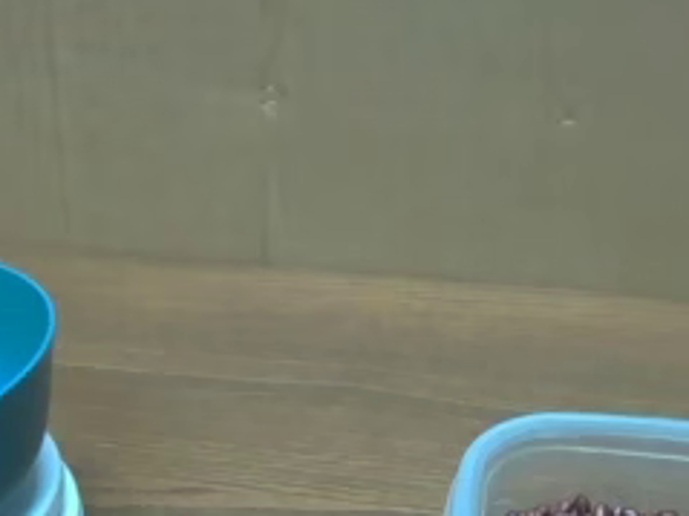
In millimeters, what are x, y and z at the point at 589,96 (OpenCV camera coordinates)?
(148, -97, 571)

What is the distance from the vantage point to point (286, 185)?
629mm

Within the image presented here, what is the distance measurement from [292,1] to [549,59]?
16.0 centimetres

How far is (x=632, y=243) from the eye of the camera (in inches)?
23.52

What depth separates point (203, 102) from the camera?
24.39 inches

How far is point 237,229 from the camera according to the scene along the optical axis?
25.47 inches

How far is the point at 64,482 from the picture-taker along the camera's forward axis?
0.372m

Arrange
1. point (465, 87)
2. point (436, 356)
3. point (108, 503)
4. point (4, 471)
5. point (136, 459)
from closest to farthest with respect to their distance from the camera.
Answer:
1. point (4, 471)
2. point (108, 503)
3. point (136, 459)
4. point (436, 356)
5. point (465, 87)

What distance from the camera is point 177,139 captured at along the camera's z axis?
0.632m

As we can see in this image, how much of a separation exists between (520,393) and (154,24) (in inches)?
12.92

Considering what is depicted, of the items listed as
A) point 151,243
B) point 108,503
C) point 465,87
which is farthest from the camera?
point 151,243

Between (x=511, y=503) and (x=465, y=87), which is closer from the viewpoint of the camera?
(x=511, y=503)

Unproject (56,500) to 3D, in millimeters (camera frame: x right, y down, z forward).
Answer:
(-110, 93, 352)

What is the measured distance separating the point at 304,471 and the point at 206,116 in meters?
0.282

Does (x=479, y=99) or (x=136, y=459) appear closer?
(x=136, y=459)

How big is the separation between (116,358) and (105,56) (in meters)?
0.212

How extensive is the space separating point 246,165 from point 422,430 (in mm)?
248

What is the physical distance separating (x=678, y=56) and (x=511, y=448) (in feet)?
1.056

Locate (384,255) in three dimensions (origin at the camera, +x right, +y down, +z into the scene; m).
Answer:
(0.027, -0.001, 0.632)

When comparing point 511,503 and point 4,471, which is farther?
point 511,503

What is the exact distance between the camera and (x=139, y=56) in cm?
61.6

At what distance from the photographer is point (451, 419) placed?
47.0cm

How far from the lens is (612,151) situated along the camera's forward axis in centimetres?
57.9
